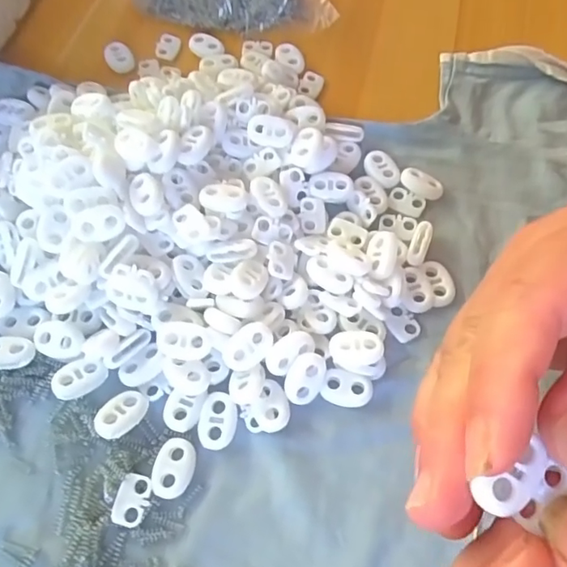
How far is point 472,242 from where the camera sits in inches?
9.95

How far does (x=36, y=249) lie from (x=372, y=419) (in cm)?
16.4

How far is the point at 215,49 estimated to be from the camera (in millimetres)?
307

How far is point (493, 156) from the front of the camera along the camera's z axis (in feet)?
0.90

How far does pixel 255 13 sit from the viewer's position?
0.32 metres

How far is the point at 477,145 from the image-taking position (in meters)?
0.28

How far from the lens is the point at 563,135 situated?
27.9 cm

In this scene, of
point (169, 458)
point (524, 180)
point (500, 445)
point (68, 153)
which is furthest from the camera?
point (524, 180)

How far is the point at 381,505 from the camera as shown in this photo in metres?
0.20

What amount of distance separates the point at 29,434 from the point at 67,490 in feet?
0.10

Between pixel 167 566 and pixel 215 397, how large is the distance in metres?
0.06

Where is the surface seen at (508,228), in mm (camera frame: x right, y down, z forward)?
(110, -27, 255)

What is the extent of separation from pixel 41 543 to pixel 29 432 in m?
0.04

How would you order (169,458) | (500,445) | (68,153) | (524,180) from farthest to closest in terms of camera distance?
(524,180), (68,153), (169,458), (500,445)

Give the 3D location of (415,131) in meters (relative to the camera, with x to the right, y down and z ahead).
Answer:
(0.070, -0.081, 0.278)

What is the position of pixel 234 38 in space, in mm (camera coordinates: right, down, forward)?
(-30, -149, 318)

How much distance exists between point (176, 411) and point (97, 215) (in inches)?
3.58

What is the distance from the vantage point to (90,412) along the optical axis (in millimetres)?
212

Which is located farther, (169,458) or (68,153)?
(68,153)

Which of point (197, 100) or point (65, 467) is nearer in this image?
point (65, 467)

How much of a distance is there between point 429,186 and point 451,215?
1.8 cm

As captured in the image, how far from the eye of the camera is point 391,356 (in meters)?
0.23

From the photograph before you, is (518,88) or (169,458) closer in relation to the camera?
(169,458)
